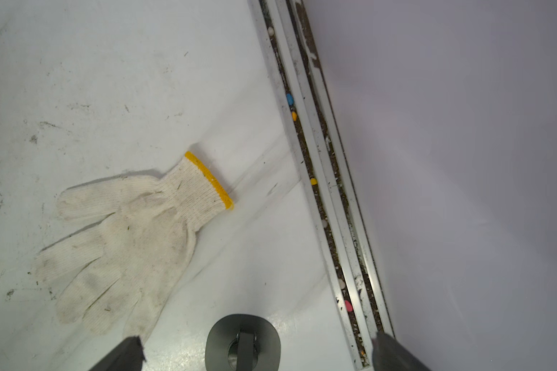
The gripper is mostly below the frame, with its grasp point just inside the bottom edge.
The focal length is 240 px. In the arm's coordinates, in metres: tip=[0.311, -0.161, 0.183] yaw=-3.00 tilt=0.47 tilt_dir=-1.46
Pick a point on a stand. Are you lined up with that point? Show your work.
Stand: pixel (242, 351)
Going straight down, the gripper lands at: (253, 261)
Gap right in the picture ≈ -0.010 m
Gap up in the picture ≈ -0.076 m
Picture right, in the arm's axes = (cos(yaw), sin(yaw)) = (cos(-3.00), sin(-3.00)) = (-0.990, -0.141)
Picture up, in the arm's axes = (-sin(yaw), cos(yaw)) = (0.141, -0.990)
Move = gap right × picture right + gap up × picture up = -0.010 × (-0.990, -0.141) + (-0.076) × (0.141, -0.990) = (-0.001, 0.077) m
New position = tip + move = (0.311, -0.161) + (-0.001, 0.077) = (0.310, -0.084) m
Distance to move = √((-0.001)² + 0.077²) = 0.077 m
Lined up (within 0.02 m)? 0.077 ≥ 0.02, so no
